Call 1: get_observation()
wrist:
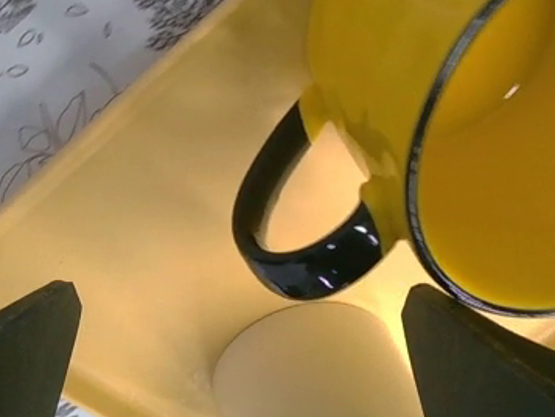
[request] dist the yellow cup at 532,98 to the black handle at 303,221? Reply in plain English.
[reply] Taking depth into account, the yellow cup at 532,98 and the black handle at 303,221 are 8.4 cm apart.
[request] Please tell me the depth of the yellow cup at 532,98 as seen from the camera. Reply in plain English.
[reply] Judging by eye, the yellow cup at 532,98 is 18.7 cm from the camera.
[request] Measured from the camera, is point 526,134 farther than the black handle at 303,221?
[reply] no
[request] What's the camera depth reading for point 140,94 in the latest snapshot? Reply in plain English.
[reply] The picture puts point 140,94 in the latest snapshot at a depth of 17.5 cm.
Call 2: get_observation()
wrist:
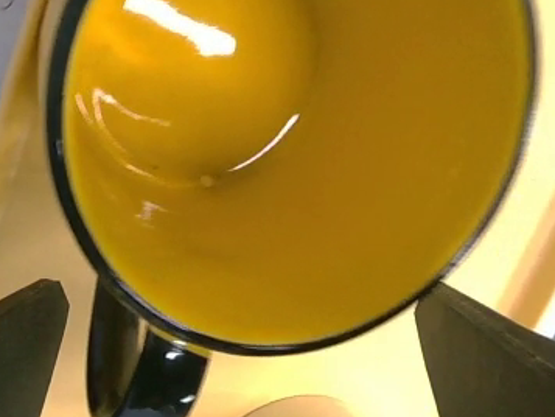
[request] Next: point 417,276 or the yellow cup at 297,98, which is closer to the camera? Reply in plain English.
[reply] Between point 417,276 and the yellow cup at 297,98, the lens is nearest to point 417,276.
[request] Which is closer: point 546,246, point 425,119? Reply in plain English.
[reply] In the comparison between point 546,246 and point 425,119, the closer to the camera is point 425,119.
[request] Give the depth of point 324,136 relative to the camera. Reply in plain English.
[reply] The camera sees point 324,136 at a depth of 17.1 cm.
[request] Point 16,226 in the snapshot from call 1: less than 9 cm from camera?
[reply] no
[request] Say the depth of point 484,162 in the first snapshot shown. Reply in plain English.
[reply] In camera coordinates, point 484,162 in the first snapshot shown has a depth of 18.1 cm.
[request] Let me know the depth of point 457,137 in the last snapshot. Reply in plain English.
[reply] Point 457,137 in the last snapshot has a depth from the camera of 13.1 cm.
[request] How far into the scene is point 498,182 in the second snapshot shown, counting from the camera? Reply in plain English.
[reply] In camera coordinates, point 498,182 in the second snapshot shown has a depth of 12.1 cm.
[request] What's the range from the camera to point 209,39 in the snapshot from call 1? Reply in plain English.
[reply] Point 209,39 in the snapshot from call 1 lies at roughly 17.4 cm from the camera.
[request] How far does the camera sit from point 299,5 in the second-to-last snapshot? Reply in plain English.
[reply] In camera coordinates, point 299,5 in the second-to-last snapshot has a depth of 17.6 cm.
